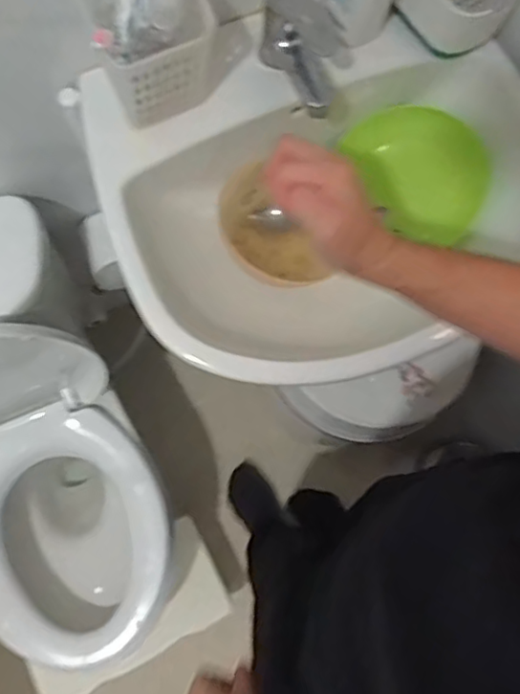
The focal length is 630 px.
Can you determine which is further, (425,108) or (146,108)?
(425,108)

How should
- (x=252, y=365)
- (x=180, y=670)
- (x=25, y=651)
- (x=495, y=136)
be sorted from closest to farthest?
(x=252, y=365) → (x=495, y=136) → (x=25, y=651) → (x=180, y=670)

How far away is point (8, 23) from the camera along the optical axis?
557mm

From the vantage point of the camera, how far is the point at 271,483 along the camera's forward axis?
1.444m

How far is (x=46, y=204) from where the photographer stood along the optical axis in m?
0.914

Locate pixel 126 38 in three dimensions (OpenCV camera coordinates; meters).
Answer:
(-0.131, -0.301, 0.582)

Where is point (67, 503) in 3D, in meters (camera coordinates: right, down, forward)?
(-0.384, 0.303, 1.241)

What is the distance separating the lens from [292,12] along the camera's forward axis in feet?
2.033

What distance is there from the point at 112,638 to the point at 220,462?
1.551ft

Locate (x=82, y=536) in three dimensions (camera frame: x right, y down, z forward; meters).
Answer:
(-0.316, 0.329, 1.113)

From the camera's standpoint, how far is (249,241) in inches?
30.41

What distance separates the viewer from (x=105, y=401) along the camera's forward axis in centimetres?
109.0

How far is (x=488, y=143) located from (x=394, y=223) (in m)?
0.138

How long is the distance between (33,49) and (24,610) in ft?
2.740

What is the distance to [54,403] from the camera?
108.3 cm

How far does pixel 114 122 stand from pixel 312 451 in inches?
37.44

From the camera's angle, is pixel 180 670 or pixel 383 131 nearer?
pixel 383 131

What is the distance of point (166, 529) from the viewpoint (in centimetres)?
105.9

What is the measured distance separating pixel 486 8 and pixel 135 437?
0.808 m

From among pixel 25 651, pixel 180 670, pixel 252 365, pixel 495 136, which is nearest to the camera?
pixel 252 365

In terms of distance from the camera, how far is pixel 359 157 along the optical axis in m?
0.769

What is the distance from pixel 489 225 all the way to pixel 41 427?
0.782 m

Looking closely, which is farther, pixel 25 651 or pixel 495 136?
pixel 25 651
